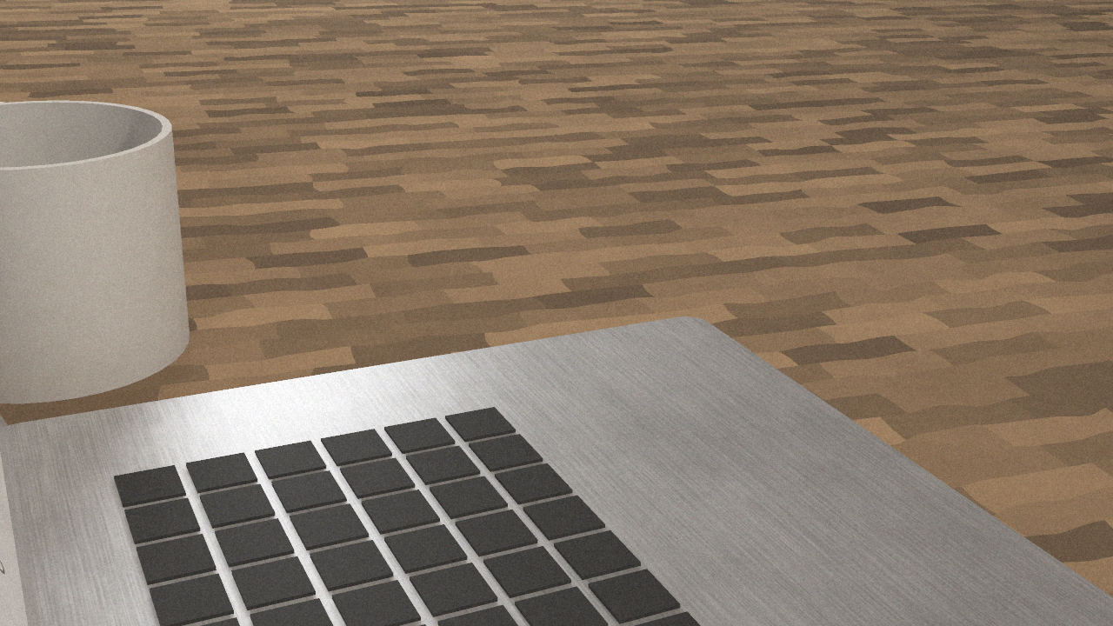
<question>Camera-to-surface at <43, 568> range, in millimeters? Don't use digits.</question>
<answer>three hundred seven millimetres</answer>
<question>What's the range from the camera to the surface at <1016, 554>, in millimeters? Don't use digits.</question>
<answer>three hundred twenty-six millimetres</answer>
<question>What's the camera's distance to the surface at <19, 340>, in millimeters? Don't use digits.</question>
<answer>four hundred five millimetres</answer>
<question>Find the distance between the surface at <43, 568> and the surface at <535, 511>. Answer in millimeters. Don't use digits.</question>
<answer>one hundred twenty millimetres</answer>
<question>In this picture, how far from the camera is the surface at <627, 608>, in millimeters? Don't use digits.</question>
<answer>two hundred ninety-eight millimetres</answer>
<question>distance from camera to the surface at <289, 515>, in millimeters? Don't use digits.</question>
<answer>three hundred thirty-three millimetres</answer>
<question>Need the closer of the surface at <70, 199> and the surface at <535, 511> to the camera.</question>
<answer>the surface at <535, 511></answer>
